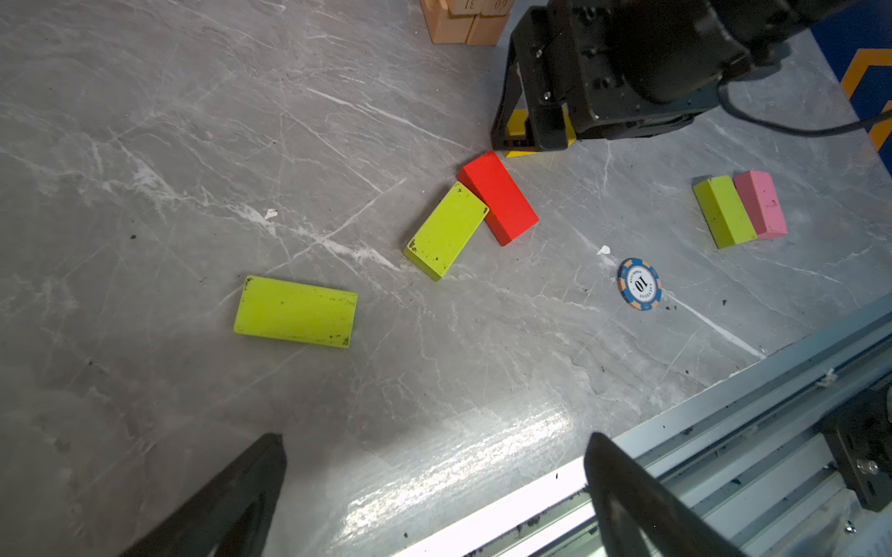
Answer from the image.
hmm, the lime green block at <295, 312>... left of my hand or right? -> left
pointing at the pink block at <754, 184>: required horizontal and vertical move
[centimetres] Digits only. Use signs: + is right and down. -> [+30.7, -2.5]
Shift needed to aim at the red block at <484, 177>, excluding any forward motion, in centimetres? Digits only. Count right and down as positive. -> [+3.8, -4.5]
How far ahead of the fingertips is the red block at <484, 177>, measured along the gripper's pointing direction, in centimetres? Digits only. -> 16.7
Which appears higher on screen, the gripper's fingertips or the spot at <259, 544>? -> the gripper's fingertips
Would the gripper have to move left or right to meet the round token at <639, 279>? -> right
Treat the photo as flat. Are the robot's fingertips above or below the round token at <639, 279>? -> below
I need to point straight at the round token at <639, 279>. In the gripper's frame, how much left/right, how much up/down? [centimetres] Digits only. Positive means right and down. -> [+16.8, +3.0]
